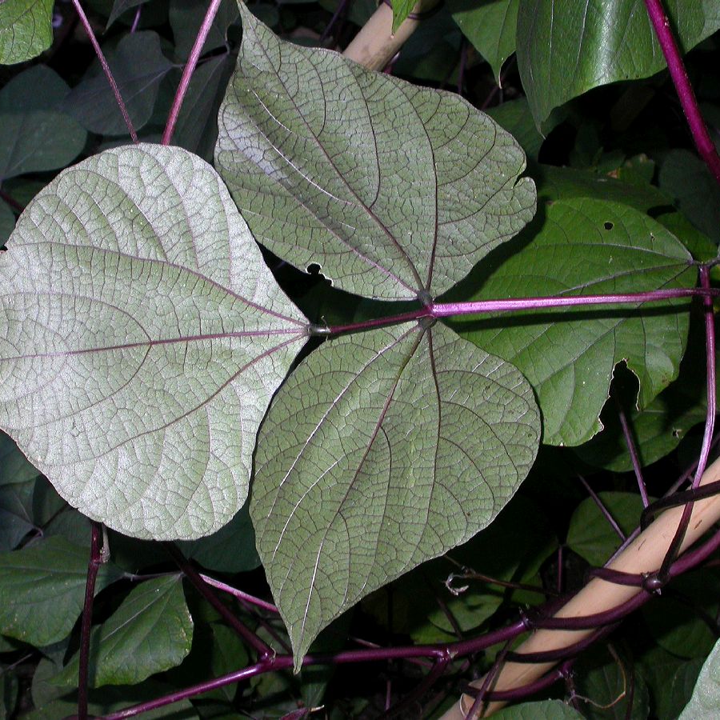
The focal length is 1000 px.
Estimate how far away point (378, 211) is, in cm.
30.7
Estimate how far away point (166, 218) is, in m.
0.295
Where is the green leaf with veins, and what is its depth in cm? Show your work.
Pixel: (133, 341)
Edge pixels: (110, 150), (154, 537)
Size in the image = √((154 - 110)² + (537 - 150)²) = 389 px
Physical size ≈ 11.3 cm
Depth = focal length · physical size / size in the image = 1000 · 11.3 / 389 = 29.0 cm
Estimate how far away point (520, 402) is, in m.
0.298
